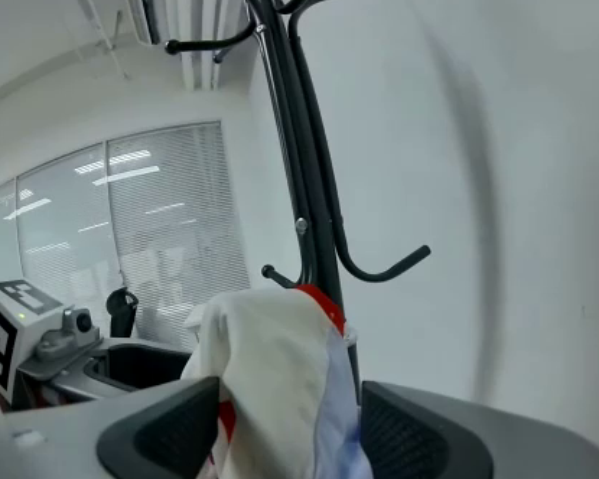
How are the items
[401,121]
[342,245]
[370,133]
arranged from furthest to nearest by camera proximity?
[370,133], [401,121], [342,245]

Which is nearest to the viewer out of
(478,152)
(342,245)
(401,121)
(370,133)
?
(342,245)

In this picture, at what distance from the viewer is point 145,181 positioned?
156.9 centimetres

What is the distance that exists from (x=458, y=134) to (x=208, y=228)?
67.09 inches

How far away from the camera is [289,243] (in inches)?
59.31

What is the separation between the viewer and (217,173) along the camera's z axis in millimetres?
1756

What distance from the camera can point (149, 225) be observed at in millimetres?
1555

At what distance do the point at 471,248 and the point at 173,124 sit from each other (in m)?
2.197

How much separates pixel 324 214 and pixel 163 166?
6.315ft

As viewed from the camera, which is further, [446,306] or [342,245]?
[446,306]

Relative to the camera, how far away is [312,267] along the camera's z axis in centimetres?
21.1

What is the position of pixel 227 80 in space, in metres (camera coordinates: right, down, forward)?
(-0.676, -1.574, 1.844)

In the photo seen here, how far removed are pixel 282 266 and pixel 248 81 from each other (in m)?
1.732

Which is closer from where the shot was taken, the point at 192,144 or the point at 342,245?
the point at 342,245

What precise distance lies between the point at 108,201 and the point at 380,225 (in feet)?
6.638

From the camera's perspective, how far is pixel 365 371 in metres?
0.778

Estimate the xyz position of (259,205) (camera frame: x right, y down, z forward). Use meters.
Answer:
(-0.341, -0.293, 1.829)

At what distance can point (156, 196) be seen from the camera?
1589 millimetres

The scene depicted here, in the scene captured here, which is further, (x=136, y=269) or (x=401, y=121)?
(x=136, y=269)

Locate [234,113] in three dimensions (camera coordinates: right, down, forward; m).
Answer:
(-0.581, -1.177, 1.845)

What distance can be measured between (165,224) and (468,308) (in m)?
1.915

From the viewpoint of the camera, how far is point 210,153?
5.751ft

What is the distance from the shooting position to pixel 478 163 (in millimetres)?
349
